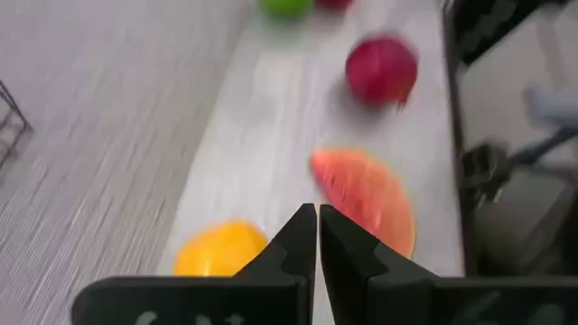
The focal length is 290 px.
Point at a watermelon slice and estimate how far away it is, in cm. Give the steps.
Pixel: (365, 198)
Opposite edges: (312, 152), (413, 225)
Size in the image = √((413 − 312)² + (225 − 152)²) = 125 px
Physical size ≈ 11.5 cm
Depth = focal length × physical size / size in the image = 290 × 11.5 / 125 = 26.7 cm
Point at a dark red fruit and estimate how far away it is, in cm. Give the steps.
Pixel: (382, 69)
Opposite edges: (345, 70), (417, 70)
Size in the image = 417 − 345 = 72 px
Physical size ≈ 8.2 cm
Depth = focal length × physical size / size in the image = 290 × 8.2 / 72 = 33.0 cm
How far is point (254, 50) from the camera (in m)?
0.338
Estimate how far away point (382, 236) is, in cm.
26.2
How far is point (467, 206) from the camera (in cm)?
33.1
